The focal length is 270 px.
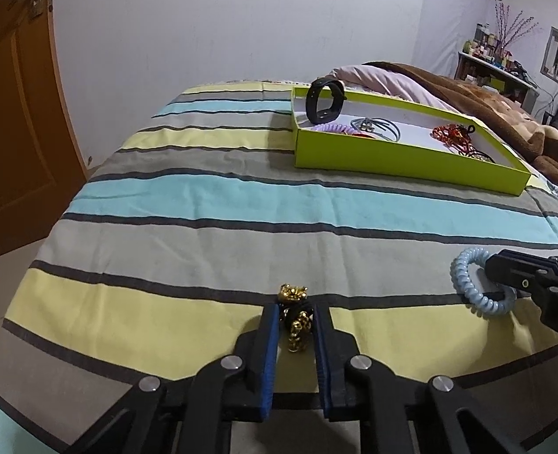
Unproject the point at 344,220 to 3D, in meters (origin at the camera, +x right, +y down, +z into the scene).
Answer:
(0.044, -0.004, 0.178)

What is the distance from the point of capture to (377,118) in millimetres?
327

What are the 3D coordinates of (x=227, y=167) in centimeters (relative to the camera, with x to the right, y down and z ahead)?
(-4.3, -5.0, 21.9)

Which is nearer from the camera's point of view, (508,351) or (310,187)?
(508,351)

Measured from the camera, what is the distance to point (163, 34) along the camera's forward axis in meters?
0.85

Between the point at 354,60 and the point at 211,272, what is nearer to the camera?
the point at 211,272

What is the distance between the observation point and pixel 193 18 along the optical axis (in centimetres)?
86.1

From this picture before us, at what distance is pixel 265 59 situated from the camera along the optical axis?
1143mm

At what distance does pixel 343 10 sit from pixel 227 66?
719mm

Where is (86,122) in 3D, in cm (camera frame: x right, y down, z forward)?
(-87.7, -48.2, 92.8)

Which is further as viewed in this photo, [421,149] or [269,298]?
[421,149]

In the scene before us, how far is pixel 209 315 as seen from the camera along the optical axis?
0.13 m

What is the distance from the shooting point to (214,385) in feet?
0.21

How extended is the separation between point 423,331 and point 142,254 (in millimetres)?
167

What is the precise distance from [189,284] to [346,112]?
0.29 metres

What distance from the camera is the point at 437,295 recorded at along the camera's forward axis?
136mm

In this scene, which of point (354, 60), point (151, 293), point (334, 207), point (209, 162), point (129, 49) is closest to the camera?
point (151, 293)

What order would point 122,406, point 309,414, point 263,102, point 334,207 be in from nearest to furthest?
point 122,406 < point 309,414 < point 334,207 < point 263,102

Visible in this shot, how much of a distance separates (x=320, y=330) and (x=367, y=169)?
16.3 centimetres

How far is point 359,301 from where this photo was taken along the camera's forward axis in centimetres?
13.5

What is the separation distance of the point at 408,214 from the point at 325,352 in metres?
0.14

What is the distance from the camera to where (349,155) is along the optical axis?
210mm

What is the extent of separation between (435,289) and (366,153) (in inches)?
4.76
